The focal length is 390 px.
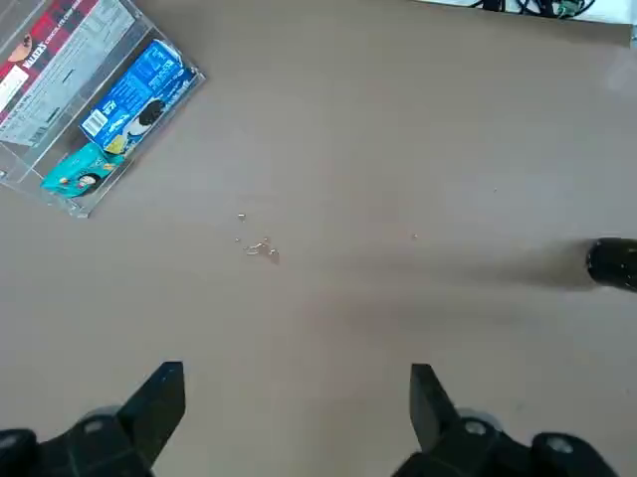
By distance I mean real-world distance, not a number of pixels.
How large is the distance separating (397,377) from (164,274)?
44.7 cm

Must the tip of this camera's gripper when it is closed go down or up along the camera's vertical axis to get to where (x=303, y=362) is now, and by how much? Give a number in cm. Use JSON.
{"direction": "down", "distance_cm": 15.8}

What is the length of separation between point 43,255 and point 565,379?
949mm

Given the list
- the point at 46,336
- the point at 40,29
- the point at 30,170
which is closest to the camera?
the point at 40,29

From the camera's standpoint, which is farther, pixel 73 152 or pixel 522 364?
pixel 522 364

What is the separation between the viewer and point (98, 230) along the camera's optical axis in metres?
0.654

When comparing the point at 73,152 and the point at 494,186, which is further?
the point at 494,186

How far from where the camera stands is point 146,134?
2.098ft

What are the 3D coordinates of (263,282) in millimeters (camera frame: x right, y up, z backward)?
(-98, -67, -669)

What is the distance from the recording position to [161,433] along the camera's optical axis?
0.124m

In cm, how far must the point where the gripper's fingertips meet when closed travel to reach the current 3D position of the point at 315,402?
58.1

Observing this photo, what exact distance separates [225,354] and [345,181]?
1.205ft

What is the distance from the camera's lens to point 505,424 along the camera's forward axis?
2.293 ft

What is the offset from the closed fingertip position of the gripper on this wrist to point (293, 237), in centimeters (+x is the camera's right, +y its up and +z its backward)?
(-3.8, 6.3, -50.8)

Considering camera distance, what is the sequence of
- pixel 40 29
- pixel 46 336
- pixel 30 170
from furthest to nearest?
pixel 46 336 > pixel 30 170 > pixel 40 29

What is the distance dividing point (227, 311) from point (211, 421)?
0.204 m

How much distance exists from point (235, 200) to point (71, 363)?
0.408 m

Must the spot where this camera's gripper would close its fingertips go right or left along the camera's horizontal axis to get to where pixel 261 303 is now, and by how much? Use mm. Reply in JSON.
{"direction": "left", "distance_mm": 94}

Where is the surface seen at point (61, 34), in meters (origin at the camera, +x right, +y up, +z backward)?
(-0.333, 0.271, -0.493)

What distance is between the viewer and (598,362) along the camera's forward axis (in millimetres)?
695

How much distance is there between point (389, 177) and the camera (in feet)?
2.168

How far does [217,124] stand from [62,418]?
0.585 m

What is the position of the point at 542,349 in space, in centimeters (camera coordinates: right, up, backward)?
(40.2, -19.0, -69.1)

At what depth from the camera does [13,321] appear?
2.172 ft

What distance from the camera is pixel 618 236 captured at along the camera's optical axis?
679mm

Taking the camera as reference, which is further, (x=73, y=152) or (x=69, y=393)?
(x=69, y=393)

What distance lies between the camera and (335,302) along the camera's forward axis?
0.675 metres
